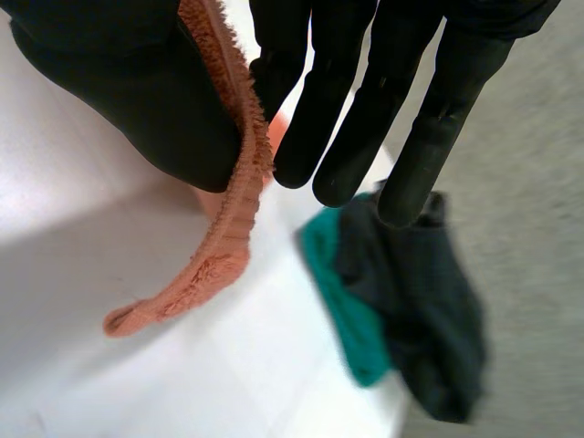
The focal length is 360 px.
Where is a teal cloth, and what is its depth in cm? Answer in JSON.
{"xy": [358, 323], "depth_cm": 34.5}
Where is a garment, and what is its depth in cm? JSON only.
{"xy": [404, 271], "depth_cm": 30.2}
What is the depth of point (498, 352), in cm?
74.0
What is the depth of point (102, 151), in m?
0.258
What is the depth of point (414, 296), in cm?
30.3
